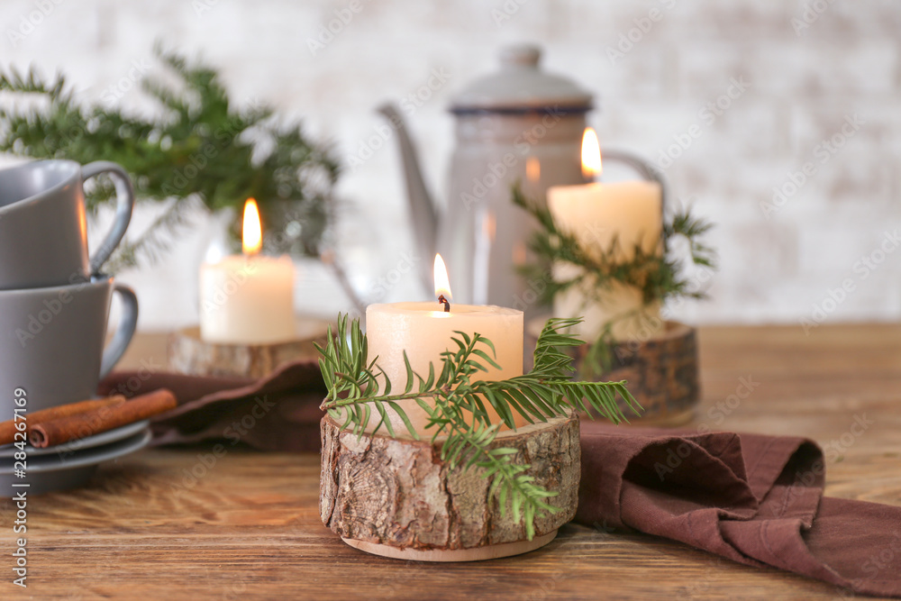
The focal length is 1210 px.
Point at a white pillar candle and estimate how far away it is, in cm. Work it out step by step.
Position in the image: (596, 239)
Endpoints: (589, 129), (616, 338)
Span in pixels = √((616 - 589)² + (338 - 129)²) = 211 px
Physical span ≈ 12.0 cm
Depth = focal length × physical span / span in pixels = 1210 × 12.0 / 211 = 68.8 cm
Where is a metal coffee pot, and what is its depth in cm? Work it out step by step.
Position in the image: (487, 169)
Endpoints: (455, 299), (539, 50)
Span in pixels = √((539 - 455)² + (299 - 50)²) = 263 px
Physical span ≈ 17.9 cm
Depth = focal length × physical span / span in pixels = 1210 × 17.9 / 263 = 82.4 cm
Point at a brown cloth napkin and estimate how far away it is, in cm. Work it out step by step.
Position in the image: (235, 406)
Endpoints: (98, 392), (322, 414)
Span in pixels = √((322 - 98)² + (414 - 392)²) = 225 px
Physical span ≈ 12.0 cm
Depth = focal length × physical span / span in pixels = 1210 × 12.0 / 225 = 64.5 cm
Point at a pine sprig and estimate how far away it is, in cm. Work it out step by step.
Position in the image: (468, 402)
Endpoints: (323, 375), (639, 413)
Span in pixels = √((639 - 323)² + (413 - 375)²) = 318 px
Physical span ≈ 13.2 cm
Depth = focal length × physical span / span in pixels = 1210 × 13.2 / 318 = 50.2 cm
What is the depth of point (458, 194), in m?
0.85
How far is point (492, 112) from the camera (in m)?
0.82
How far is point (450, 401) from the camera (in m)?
0.49
